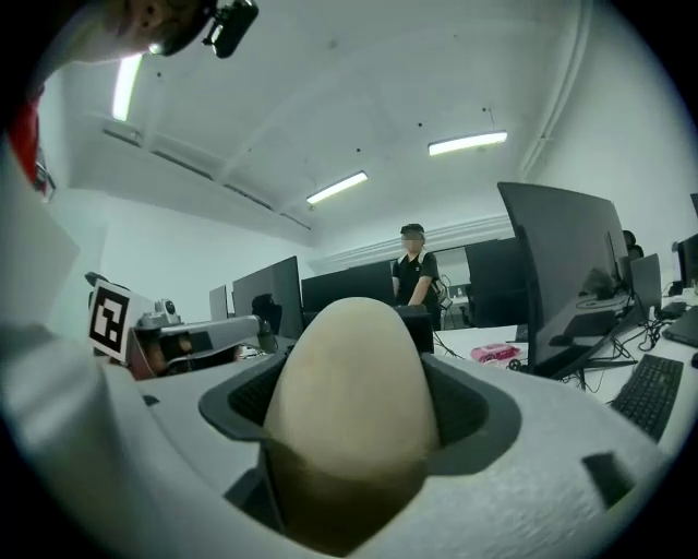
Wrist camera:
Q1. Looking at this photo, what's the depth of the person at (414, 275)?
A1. 4.4 feet

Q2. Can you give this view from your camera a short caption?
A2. A wide-angle view of a bright office with computer monitors on desks and someone standing behind them.

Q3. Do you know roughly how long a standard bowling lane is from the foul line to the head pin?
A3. About 18 metres (60 feet)

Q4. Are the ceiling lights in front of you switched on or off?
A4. Switched on

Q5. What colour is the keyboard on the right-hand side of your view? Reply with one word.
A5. Black

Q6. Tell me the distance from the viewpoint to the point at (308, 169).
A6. 9.2 feet

